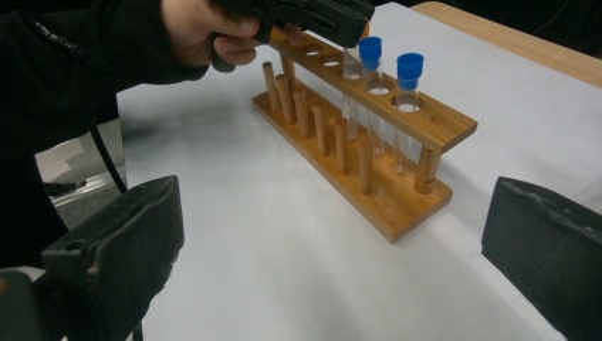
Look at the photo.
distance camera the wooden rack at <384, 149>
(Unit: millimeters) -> 288
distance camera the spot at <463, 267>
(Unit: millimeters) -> 223
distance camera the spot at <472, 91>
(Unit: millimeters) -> 360
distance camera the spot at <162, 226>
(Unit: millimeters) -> 76
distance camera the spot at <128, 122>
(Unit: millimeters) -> 406
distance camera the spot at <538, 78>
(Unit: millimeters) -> 360
